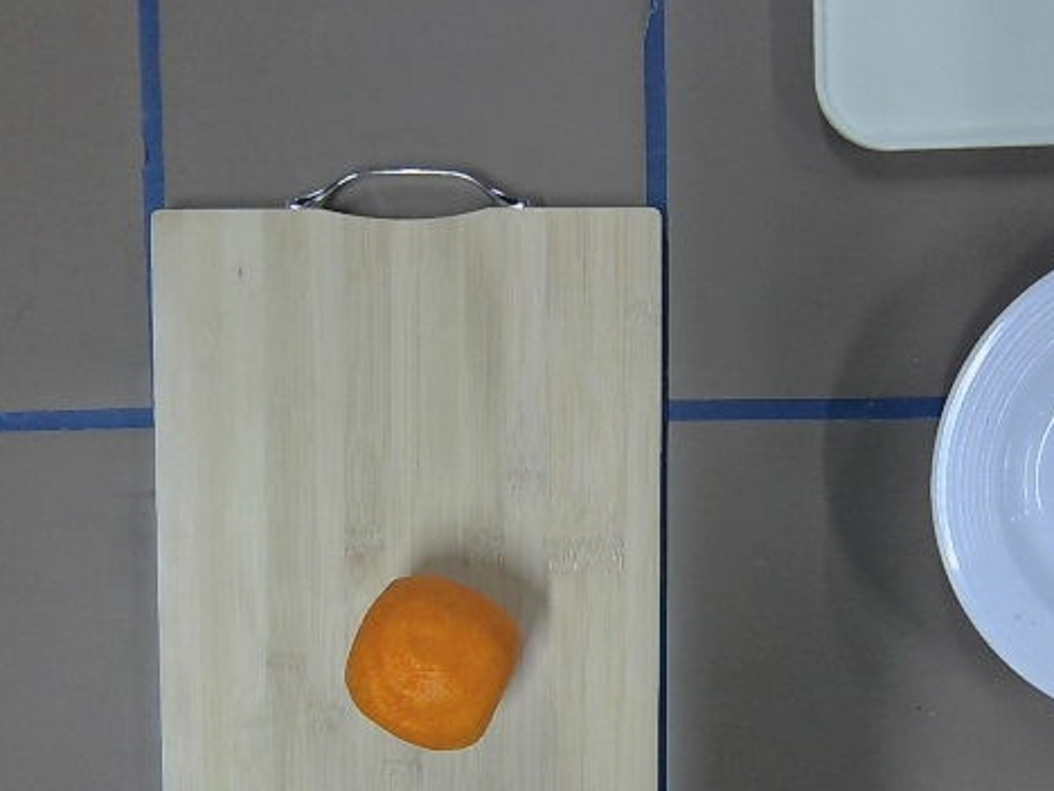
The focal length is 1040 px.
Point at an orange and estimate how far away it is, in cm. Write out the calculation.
Pixel: (435, 645)
Edge pixels: (396, 736), (465, 587)
Span in the image = sqrt((465 - 396)^2 + (736 - 587)^2) = 164 px
Real span ≈ 6.9 cm
Depth = focal length * real span / span in the image = 1040 * 6.9 / 164 = 43.8 cm
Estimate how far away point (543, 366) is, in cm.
49.3
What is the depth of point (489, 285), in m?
0.492
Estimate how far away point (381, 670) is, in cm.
43.6
